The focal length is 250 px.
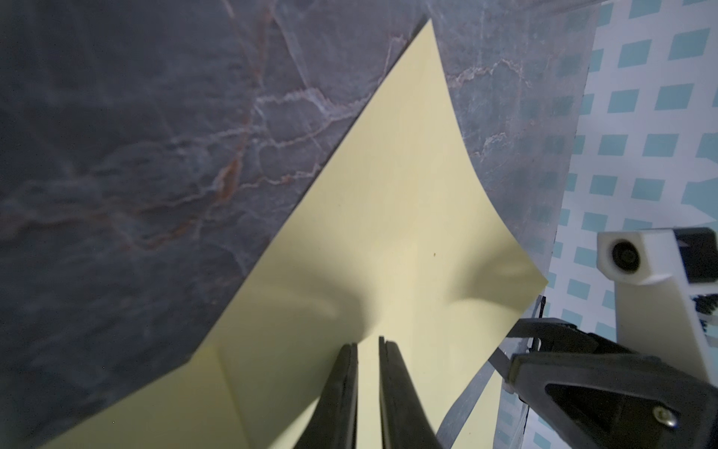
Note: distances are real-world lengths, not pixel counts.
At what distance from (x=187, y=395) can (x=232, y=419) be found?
16mm

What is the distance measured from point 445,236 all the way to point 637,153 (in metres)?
0.47

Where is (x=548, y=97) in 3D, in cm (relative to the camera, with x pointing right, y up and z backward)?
(17.0, 10.3, -22.8)

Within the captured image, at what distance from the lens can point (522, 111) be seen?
0.608 feet

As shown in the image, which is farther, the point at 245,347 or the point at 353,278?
the point at 353,278

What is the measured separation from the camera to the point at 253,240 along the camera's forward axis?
63mm

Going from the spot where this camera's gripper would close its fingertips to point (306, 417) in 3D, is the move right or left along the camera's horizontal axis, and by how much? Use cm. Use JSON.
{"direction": "left", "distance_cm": 1.9}

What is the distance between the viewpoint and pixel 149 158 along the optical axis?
4.7cm

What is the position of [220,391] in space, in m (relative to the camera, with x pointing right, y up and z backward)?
(-0.036, -0.041, -0.064)

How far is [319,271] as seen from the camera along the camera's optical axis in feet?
0.26

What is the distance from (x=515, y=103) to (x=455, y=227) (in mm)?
105

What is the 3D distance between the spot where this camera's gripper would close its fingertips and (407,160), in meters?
0.07

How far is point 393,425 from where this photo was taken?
59mm

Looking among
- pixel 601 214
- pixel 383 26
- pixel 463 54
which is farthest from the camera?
pixel 601 214

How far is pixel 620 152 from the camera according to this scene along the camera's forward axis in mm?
394

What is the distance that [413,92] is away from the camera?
9.5 cm

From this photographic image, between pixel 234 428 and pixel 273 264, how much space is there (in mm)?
43

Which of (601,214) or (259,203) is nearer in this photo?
(259,203)

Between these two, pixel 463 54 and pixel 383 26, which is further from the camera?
pixel 463 54

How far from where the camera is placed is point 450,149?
12.0 centimetres

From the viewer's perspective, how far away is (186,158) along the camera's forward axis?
51 mm

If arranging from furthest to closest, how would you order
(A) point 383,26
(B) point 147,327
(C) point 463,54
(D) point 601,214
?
(D) point 601,214
(C) point 463,54
(A) point 383,26
(B) point 147,327

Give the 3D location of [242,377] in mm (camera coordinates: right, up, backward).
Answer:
(-32, -40, -67)

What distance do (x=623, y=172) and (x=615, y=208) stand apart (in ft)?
0.18

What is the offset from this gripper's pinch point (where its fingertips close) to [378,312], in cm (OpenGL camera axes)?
(0.7, 1.4, -0.7)

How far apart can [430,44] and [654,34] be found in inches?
19.41

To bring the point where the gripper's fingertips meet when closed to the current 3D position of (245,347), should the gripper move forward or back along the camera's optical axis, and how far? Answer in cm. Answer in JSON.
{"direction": "back", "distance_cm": 2.9}
